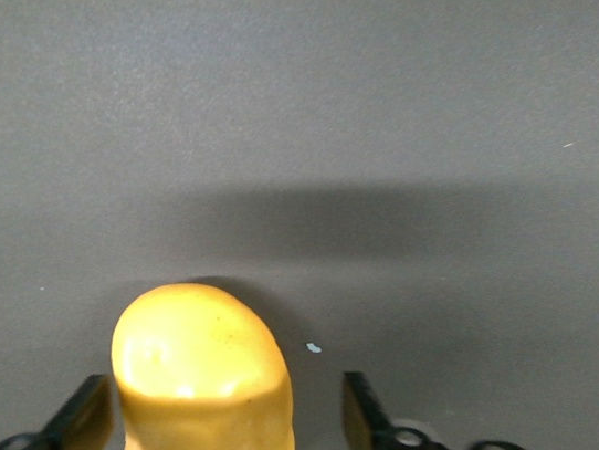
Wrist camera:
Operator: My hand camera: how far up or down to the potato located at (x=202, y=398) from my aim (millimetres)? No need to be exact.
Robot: up: 17 millimeters
